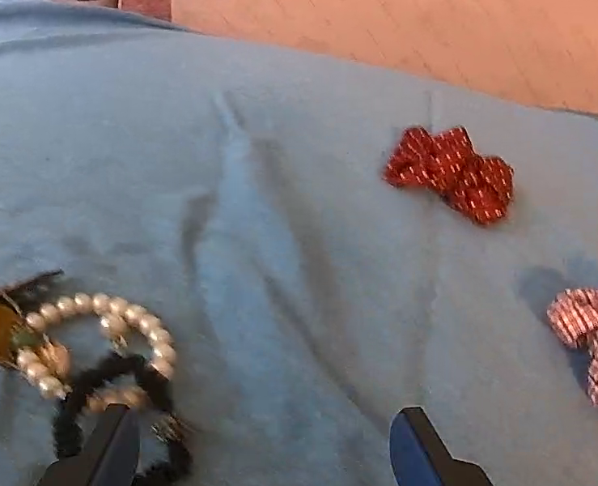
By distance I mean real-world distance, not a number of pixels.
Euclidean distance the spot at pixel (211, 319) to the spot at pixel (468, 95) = 42.5 cm
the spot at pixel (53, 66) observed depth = 44.1 cm
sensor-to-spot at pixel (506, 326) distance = 25.3 cm
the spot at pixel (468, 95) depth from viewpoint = 52.1 cm
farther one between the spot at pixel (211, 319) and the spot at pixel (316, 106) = the spot at pixel (316, 106)
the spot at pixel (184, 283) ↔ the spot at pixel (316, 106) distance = 24.0 cm
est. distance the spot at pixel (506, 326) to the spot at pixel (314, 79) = 31.9 cm
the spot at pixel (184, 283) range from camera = 24.4 cm
